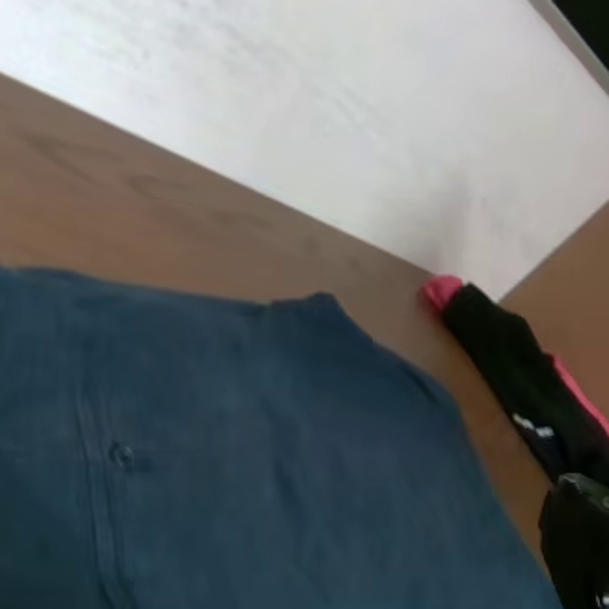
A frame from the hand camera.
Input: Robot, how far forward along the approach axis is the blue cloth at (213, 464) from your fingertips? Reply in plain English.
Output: Only counting the approach direction, the blue cloth at (213, 464) is forward of the fingertip plane by 20.7 cm.
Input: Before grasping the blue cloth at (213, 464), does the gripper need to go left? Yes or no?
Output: yes
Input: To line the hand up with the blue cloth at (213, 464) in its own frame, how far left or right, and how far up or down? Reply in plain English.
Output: To center the blue cloth at (213, 464) on the tool axis, the gripper moves 2.6 cm left and 17.6 cm down.
